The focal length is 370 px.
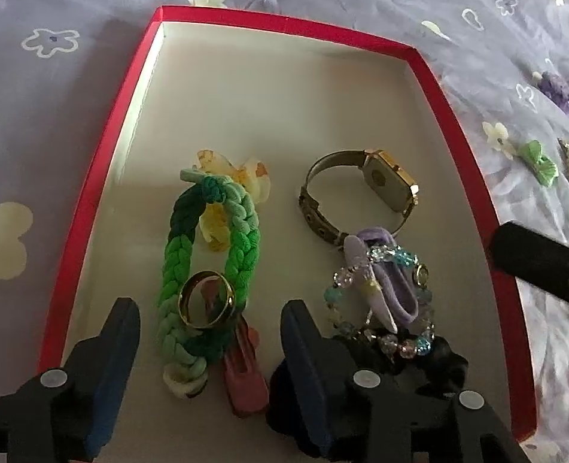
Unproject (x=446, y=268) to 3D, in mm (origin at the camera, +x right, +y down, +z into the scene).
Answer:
(93, 21, 195)

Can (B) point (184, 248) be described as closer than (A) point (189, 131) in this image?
Yes

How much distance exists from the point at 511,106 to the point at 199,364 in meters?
0.384

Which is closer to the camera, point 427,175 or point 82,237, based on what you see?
point 82,237

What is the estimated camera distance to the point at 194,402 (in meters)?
0.130

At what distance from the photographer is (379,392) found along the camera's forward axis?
0.250 ft

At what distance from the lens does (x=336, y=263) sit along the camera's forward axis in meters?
0.181

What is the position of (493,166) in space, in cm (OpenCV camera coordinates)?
(17.5, -5.0, 26.7)

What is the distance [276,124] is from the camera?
0.221 meters

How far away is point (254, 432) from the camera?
12.9cm

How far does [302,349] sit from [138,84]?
0.597 ft

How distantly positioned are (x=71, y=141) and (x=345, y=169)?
0.508ft

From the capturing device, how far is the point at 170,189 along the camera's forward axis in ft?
0.591

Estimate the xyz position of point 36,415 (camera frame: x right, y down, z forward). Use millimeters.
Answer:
(-49, 40, 57)

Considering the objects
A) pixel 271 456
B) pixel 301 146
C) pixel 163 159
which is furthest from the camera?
pixel 301 146

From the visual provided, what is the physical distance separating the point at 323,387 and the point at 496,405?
137 millimetres

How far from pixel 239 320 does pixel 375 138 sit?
156 millimetres

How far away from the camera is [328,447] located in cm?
6.8

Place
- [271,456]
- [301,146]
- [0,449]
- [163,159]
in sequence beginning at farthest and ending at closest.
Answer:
[301,146] > [163,159] > [271,456] > [0,449]

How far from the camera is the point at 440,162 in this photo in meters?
0.236

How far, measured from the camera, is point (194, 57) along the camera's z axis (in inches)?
9.30

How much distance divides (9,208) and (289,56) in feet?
0.719

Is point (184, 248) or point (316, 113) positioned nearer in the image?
point (184, 248)
